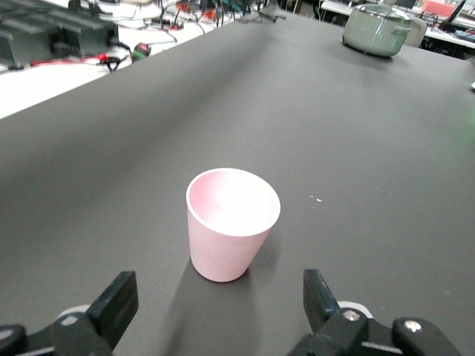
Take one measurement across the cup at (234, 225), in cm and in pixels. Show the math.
Real span ≈ 9.9 cm
Edges: (231, 169), (237, 278)
Span in pixels = √((237 − 231)² + (278 − 169)²) = 109 px
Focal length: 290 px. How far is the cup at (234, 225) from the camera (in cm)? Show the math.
Distance from the camera = focal length × real span ÷ span in pixels = 290 × 9.9 ÷ 109 = 26.3 cm
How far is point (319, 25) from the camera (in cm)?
146.1
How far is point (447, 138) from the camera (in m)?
0.633
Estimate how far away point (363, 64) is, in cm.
99.8
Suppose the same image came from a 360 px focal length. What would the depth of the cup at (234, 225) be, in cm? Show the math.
Distance from the camera = focal length × real span ÷ span in pixels = 360 × 9.9 ÷ 109 = 32.7 cm
